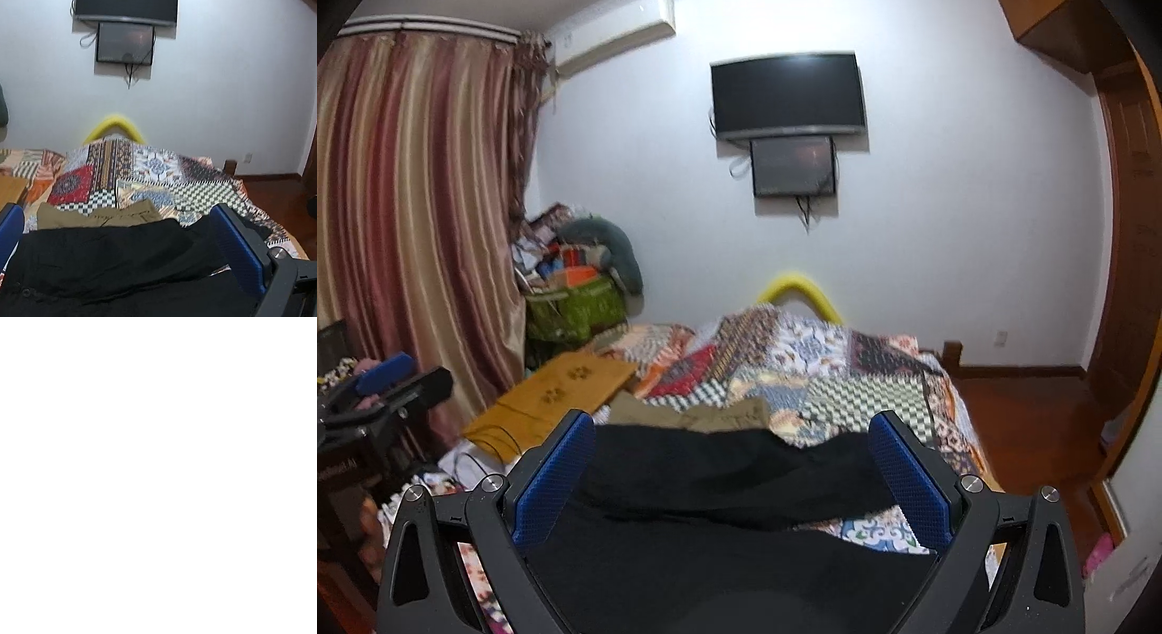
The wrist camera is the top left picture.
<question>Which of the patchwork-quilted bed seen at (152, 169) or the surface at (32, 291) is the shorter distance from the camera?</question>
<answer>The surface at (32, 291).</answer>
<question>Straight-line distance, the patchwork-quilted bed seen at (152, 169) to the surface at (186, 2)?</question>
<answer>About 1.33 metres.</answer>
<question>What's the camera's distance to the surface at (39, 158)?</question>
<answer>About 1.02 metres.</answer>
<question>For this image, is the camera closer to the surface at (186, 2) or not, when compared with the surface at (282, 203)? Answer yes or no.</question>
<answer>Yes.</answer>
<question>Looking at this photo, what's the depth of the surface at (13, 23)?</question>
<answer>About 1.17 metres.</answer>
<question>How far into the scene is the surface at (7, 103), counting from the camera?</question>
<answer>About 1.40 metres.</answer>
